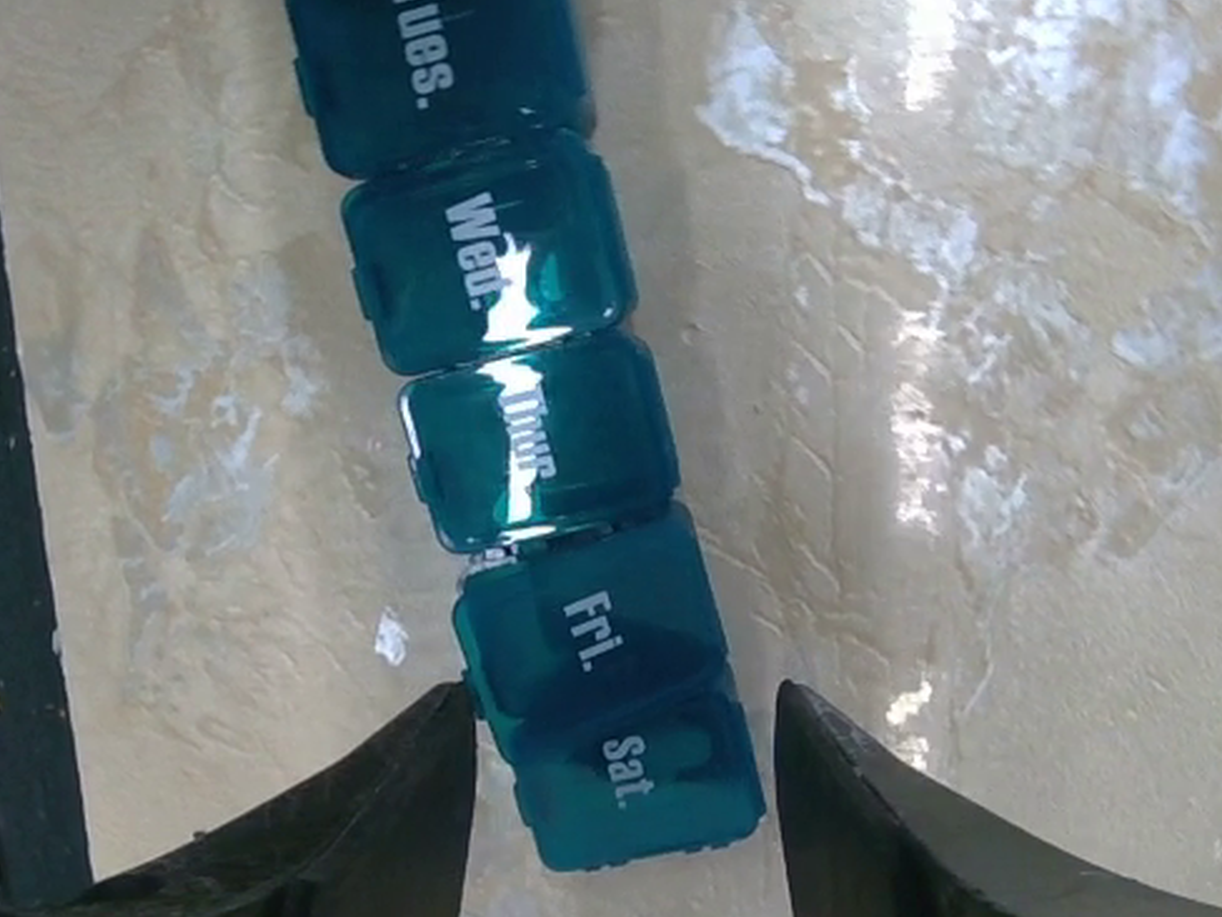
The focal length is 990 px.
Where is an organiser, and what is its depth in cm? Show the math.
Location: (441, 76)
Edges: (406, 432), (654, 371)
Size in pixels = √((654 - 406)² + (432 - 371)²) = 255 px
True size ≈ 3.9 cm
Distance from the camera = focal length × true size / size in pixels = 990 × 3.9 / 255 = 15.1 cm
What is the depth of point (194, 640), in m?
0.20
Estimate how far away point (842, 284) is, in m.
0.17
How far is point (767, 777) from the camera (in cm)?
18.7
